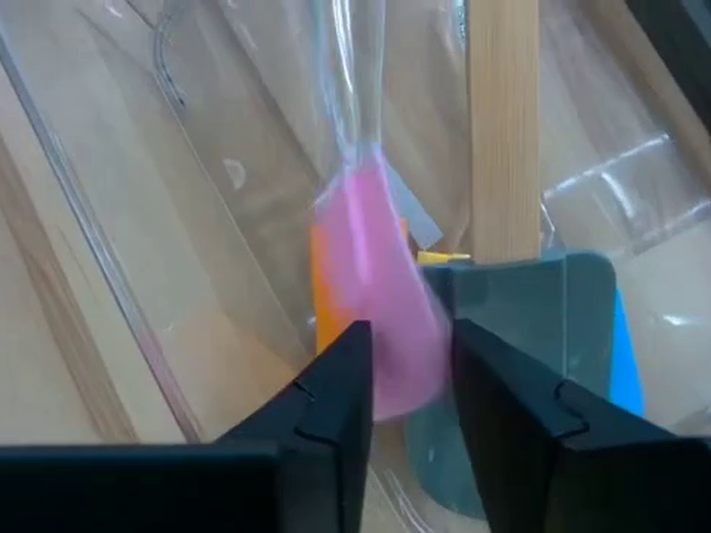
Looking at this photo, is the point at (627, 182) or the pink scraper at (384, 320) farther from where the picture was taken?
The point at (627, 182) is the more distant one.

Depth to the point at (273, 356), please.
About 16.7 cm from the camera.

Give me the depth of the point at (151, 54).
The depth is 18.2 cm.

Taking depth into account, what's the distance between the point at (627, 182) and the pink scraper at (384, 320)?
It comes to 11.4 cm.

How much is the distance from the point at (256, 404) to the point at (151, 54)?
Estimated: 13.5 cm.

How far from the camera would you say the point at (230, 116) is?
It's 17.8 cm away.

